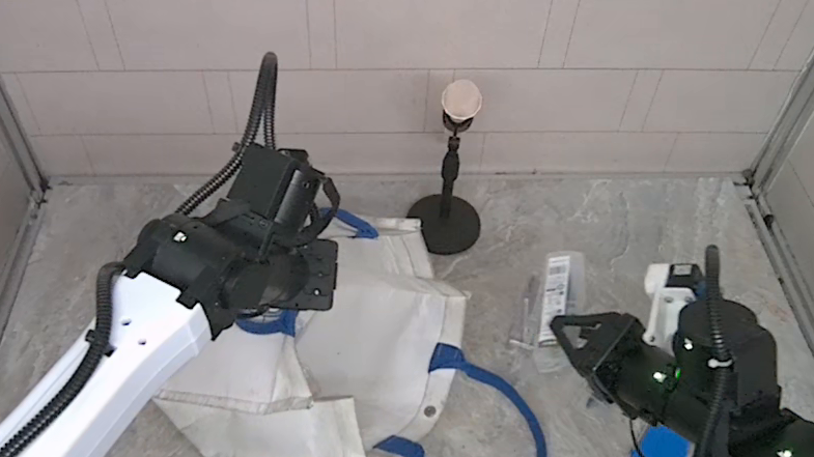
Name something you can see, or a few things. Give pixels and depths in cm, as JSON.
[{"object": "black stand with pink ball", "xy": [460, 101], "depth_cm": 94.8}]
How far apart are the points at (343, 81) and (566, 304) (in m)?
0.522
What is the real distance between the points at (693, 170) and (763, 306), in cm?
27.9
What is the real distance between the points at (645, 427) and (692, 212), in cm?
39.8
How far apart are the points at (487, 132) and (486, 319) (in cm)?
32.0
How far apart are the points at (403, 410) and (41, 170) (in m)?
0.725
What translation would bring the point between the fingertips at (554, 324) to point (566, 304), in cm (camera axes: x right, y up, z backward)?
1.3, 2.1, -0.1
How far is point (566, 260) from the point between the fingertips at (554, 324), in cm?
7.5
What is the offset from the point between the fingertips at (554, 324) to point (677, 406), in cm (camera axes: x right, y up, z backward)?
6.6, -5.1, 14.4
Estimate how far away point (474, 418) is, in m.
0.963
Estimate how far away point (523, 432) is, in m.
0.947
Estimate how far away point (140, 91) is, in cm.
113.8
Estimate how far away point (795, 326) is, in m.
1.050
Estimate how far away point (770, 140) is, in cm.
120.4
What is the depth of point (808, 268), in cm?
116.1
